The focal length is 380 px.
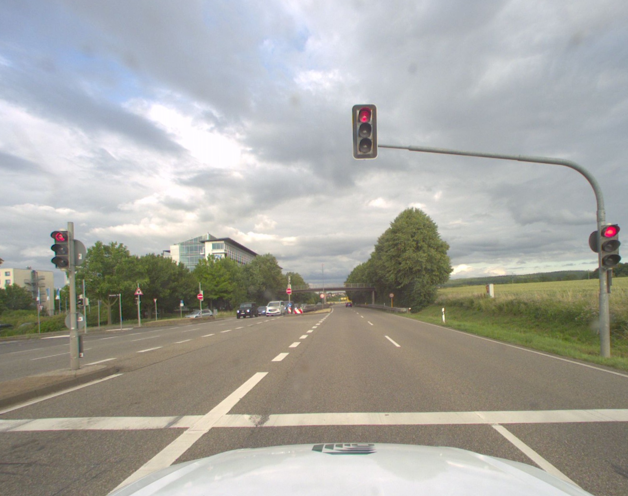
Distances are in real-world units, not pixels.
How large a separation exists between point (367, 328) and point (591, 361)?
12.6 metres

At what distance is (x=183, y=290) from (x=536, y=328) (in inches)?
2034

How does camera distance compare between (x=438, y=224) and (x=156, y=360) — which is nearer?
(x=156, y=360)

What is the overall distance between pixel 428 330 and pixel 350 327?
4670mm

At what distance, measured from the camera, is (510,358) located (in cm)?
917

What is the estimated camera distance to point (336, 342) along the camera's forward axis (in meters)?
13.9

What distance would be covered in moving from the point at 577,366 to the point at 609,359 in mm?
1116

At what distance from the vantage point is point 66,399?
6370mm

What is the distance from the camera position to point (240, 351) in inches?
478

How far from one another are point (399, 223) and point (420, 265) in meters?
6.44

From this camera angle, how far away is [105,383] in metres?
7.59

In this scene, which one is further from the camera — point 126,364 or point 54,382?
point 126,364

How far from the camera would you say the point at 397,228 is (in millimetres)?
48275

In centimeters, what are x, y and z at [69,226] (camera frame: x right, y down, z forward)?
(-539, -42, 899)

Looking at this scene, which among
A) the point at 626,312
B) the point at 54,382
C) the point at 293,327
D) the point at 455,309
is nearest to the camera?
the point at 54,382

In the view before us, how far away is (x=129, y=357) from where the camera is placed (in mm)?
11611

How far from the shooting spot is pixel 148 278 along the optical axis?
53403 millimetres

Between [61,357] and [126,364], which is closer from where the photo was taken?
[126,364]

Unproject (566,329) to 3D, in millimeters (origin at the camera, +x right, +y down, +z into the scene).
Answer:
(11016, 3484, 15558)

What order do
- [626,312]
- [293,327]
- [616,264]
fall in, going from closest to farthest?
[616,264]
[626,312]
[293,327]

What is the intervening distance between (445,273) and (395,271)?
6128mm

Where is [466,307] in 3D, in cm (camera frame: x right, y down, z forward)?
(1330, 510, 3193)

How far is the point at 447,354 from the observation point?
33.3 feet
